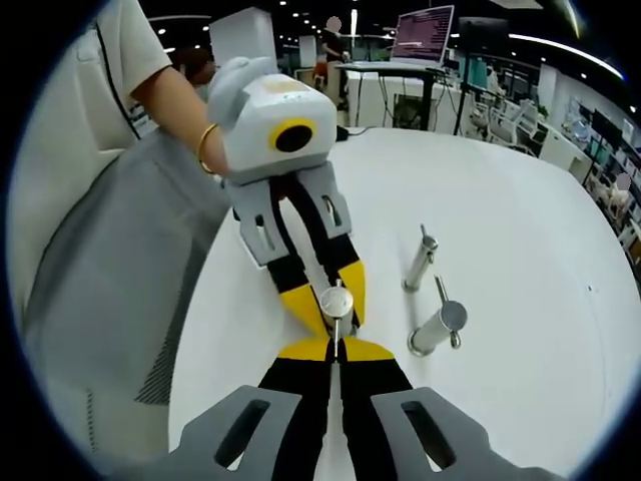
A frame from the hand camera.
Give me the direct distance from the point at <165, 341> to the thin cotter pin @ <337, 322>.
Looks like 8.1 inches.
Give me the direct distance from the point at <258, 183> to the point at <198, 384>.
Looks like 7.2 inches.
Give me the direct distance from the point at <148, 250> to the point at <371, 110>.
Looks like 79.6 inches.
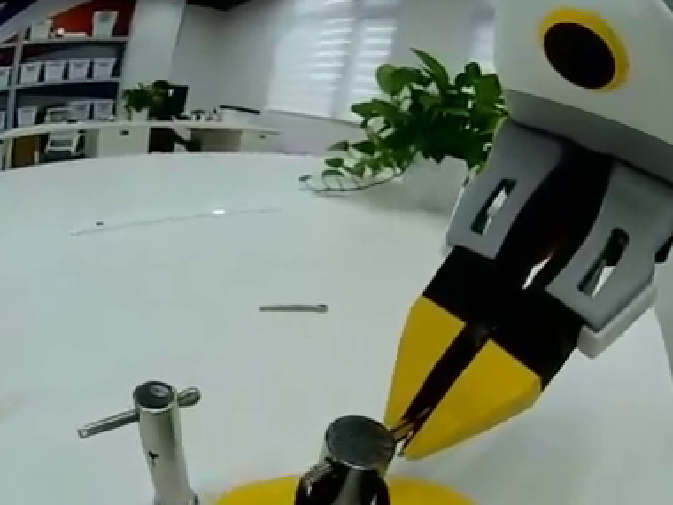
Give me the direct distance from the upright metal pin @ <344, 473> to the point at <617, 277>.
Looks like 3.9 inches.
Give me the direct distance from the point at <286, 50> to the loose cotter pin @ <294, 309>.
Looks like 167.9 inches.
Give me the direct distance from the point at <222, 502> to the point at <611, 261>.
Looks like 5.4 inches.
